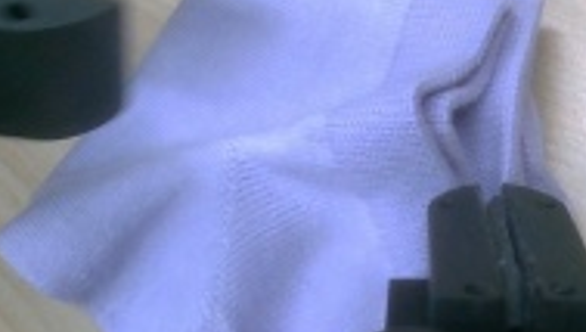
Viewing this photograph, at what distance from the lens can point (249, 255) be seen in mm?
104

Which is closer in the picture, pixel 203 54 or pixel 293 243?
pixel 293 243

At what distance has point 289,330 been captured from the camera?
0.342ft

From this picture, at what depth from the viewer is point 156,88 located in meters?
0.15

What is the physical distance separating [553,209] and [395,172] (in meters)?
0.02

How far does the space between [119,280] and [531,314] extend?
70 millimetres

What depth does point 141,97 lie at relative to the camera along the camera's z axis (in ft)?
0.49

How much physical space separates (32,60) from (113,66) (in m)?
0.01

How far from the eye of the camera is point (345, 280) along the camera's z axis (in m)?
0.10

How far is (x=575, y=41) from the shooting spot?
0.402 ft

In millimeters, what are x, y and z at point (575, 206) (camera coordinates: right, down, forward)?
(50, 7, 114)

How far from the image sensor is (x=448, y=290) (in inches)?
2.79

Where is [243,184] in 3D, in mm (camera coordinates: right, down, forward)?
(-7, 3, 105)

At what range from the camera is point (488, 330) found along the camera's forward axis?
0.07 metres

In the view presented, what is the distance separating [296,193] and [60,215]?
1.52 inches

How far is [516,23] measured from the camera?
103mm

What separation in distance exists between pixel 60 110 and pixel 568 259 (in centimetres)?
6.9

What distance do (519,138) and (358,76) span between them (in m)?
0.03

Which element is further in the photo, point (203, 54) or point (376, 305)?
point (203, 54)

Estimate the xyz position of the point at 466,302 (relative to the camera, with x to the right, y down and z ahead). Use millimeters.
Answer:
(18, 15, 69)
